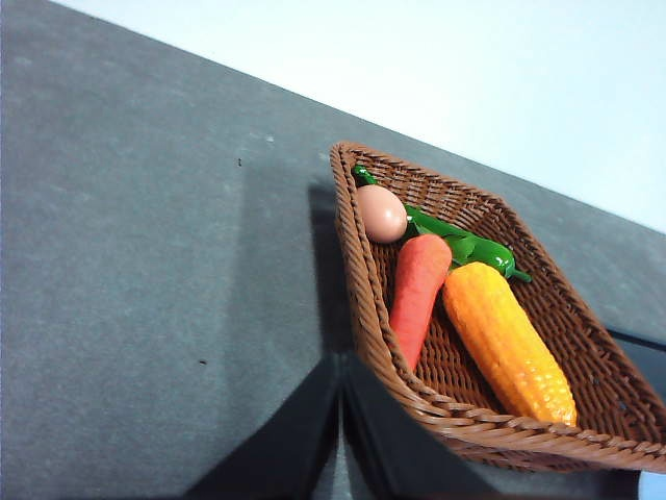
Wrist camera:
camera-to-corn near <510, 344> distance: 30 cm.
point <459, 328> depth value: 33 cm.
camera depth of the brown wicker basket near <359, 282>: 27 cm.
